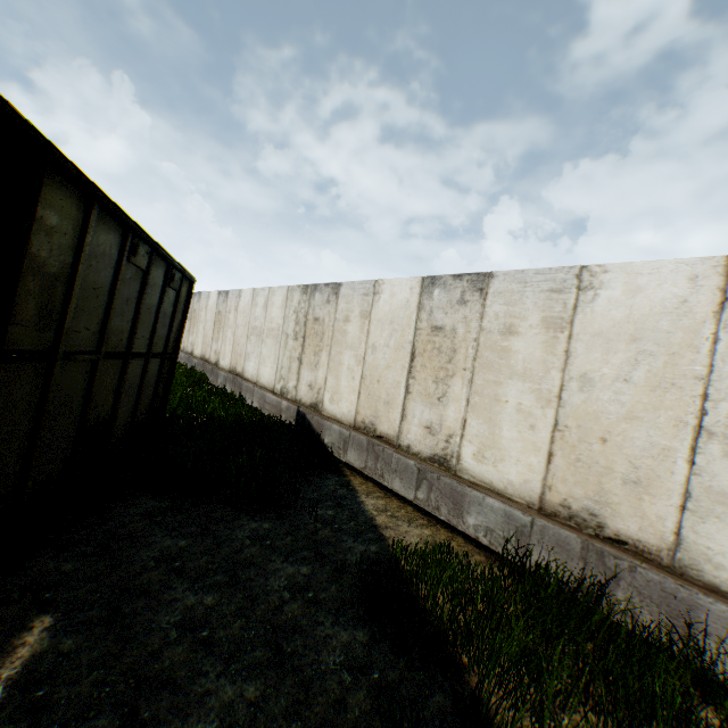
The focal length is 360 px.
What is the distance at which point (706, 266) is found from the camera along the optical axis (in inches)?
133

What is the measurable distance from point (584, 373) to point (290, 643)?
3930 millimetres

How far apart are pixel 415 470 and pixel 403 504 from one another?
2.29ft

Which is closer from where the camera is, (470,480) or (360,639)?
(360,639)

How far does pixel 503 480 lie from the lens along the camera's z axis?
15.5ft

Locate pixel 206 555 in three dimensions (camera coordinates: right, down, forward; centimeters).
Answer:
(-171, 208, 394)

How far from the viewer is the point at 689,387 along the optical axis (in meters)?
3.39

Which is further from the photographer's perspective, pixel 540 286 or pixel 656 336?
pixel 540 286

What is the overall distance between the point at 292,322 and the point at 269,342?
1425 millimetres

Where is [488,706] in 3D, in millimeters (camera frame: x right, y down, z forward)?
(811, 2232, 2369)

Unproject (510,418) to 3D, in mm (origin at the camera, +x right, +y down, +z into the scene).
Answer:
(1893, 700, 4715)

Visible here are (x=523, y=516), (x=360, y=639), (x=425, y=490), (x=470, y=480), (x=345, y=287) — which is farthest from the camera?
(x=345, y=287)

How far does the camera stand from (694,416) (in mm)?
3352

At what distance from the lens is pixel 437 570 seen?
3.95 metres

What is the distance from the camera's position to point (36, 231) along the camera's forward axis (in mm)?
2904

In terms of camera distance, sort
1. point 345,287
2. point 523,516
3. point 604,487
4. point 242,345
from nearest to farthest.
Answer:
1. point 604,487
2. point 523,516
3. point 345,287
4. point 242,345

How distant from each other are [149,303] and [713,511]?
7.16 meters

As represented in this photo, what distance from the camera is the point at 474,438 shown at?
5086 mm

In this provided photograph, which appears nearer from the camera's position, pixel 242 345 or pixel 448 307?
pixel 448 307

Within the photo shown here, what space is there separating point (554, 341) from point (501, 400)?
1.00m

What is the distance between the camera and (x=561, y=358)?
14.1 feet

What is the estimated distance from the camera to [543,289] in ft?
14.9

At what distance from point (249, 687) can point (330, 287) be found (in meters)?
6.98
